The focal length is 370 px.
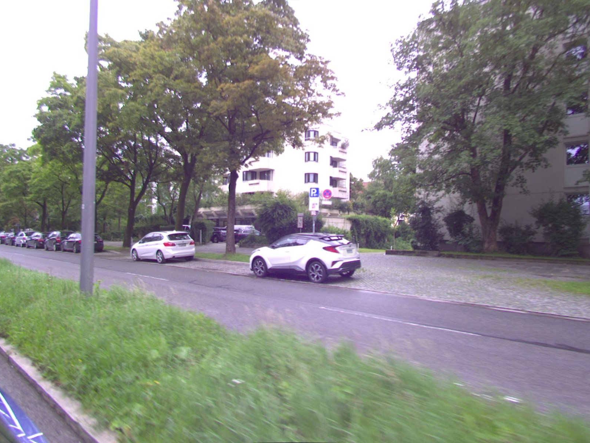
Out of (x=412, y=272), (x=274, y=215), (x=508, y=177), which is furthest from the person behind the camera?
(x=274, y=215)

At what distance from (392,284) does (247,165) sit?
10.4m

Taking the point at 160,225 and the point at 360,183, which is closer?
the point at 160,225

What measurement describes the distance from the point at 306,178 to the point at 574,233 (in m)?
36.0

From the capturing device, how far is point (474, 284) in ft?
35.0

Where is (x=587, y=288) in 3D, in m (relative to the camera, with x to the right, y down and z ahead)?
(7.59, 1.68, 9.52)

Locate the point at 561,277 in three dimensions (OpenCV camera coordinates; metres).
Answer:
(8.44, 1.70, 11.60)

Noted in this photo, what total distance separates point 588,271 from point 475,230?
937 cm

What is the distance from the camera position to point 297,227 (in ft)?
87.6

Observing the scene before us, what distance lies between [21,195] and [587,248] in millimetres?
52889

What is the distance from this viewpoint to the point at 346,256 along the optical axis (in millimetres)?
11332

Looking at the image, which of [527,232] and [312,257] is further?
[527,232]

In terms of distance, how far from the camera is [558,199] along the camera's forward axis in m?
19.7

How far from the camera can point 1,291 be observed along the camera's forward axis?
21.0ft

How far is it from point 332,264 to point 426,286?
2.76 meters

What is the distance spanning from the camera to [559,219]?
55.7ft

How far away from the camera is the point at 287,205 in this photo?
2823 centimetres

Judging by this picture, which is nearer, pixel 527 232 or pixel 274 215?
pixel 527 232

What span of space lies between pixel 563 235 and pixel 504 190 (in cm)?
320

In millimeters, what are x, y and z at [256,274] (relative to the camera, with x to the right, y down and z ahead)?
(-1385, 1863, 13220)

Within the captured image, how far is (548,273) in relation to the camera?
12.5 metres

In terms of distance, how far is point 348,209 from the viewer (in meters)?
52.9

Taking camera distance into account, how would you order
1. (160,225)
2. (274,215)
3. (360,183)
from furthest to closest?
(360,183) > (160,225) > (274,215)
